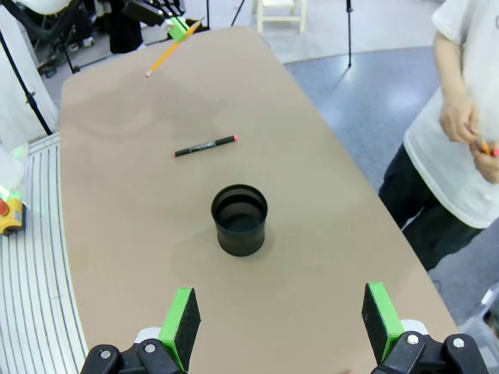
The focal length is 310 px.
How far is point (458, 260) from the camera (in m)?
1.547
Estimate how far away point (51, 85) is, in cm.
201.0
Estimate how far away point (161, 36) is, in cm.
238.2
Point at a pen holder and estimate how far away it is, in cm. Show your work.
Position in the image: (239, 205)
Endpoints: (239, 185), (239, 255)
Span in pixels = 255 − 185 = 70 px
True span ≈ 11.6 cm
Distance = focal length × true span ÷ span in pixels = 310 × 11.6 ÷ 70 = 51.4 cm
